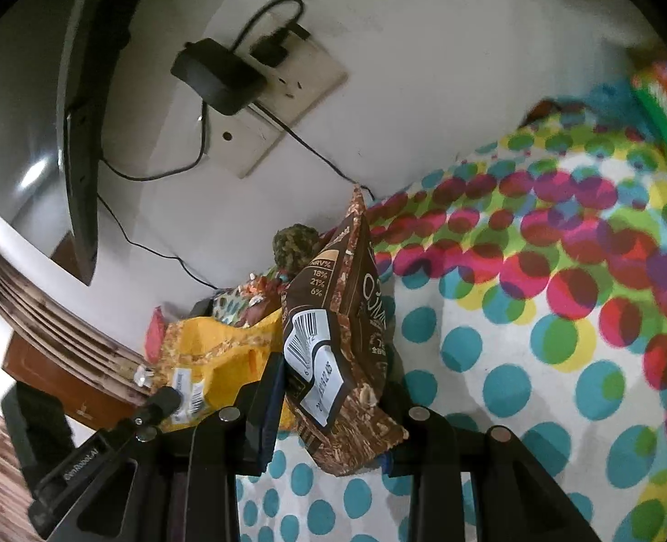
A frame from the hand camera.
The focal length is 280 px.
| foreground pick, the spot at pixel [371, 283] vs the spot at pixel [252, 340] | the spot at pixel [371, 283] |
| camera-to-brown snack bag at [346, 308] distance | 3.8 inches |
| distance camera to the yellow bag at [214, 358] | 7.4 inches |
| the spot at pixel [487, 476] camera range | 2.0 inches |
